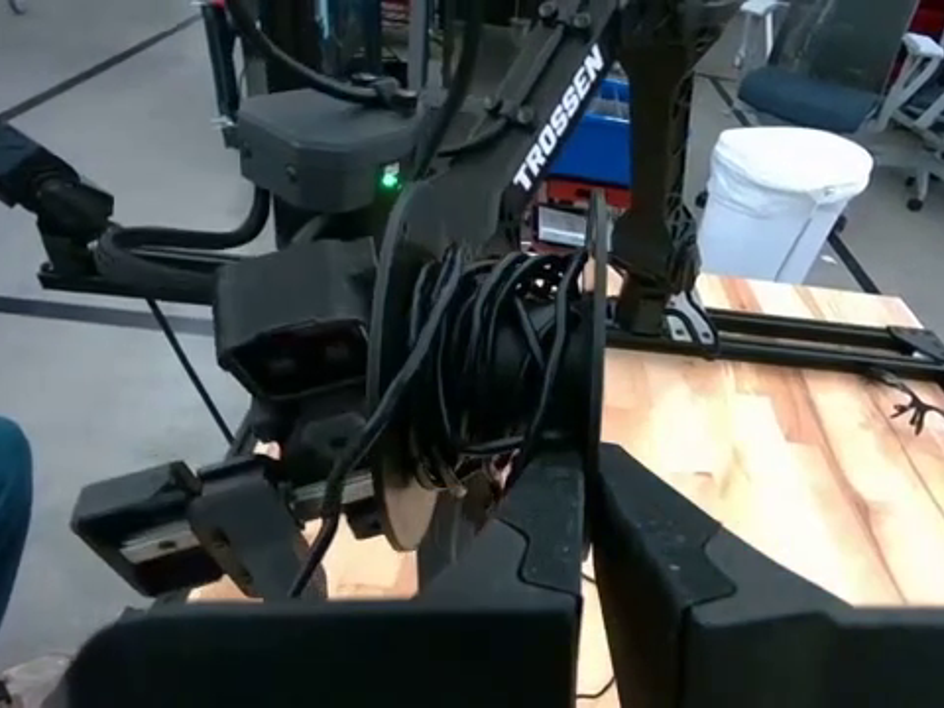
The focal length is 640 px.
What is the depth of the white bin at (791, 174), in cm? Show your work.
Actual size ~ 37.0 cm
Opposite edges: (709, 192), (839, 214)
Apparent size = sqrt((839 - 709)**2 + (214 - 192)**2) = 132 px
Distance from the camera = focal length * actual size / apparent size = 640 * 37.0 / 132 = 179.4 cm
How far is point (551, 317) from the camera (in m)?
0.124
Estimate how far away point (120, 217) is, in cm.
214.5
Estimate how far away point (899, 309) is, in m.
0.854
